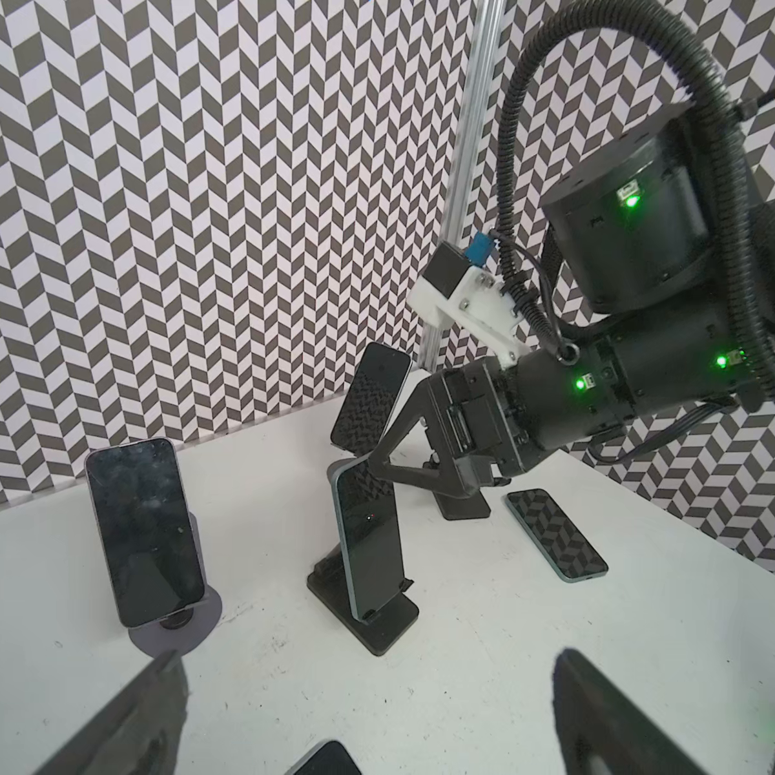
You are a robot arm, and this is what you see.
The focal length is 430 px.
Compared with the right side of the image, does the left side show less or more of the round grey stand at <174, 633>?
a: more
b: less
a
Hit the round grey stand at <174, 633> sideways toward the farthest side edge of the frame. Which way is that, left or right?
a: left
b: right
b
